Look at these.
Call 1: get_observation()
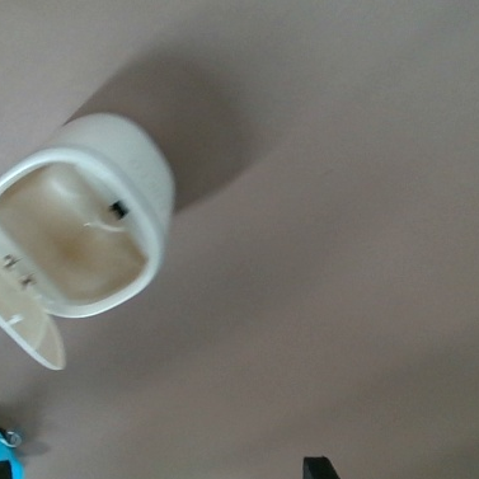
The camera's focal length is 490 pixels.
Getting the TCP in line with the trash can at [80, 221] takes 0.093 m left and 0.073 m up.
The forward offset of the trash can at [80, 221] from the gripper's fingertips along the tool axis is 0.292 m.
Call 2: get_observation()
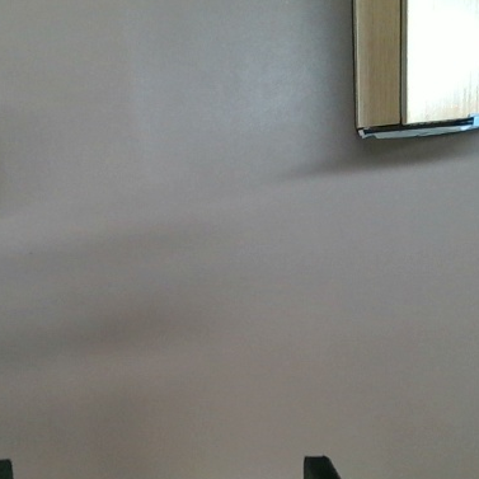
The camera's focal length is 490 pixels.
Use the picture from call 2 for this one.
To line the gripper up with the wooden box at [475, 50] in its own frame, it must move 0.217 m up.
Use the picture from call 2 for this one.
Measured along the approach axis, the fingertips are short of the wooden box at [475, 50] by 0.284 m.
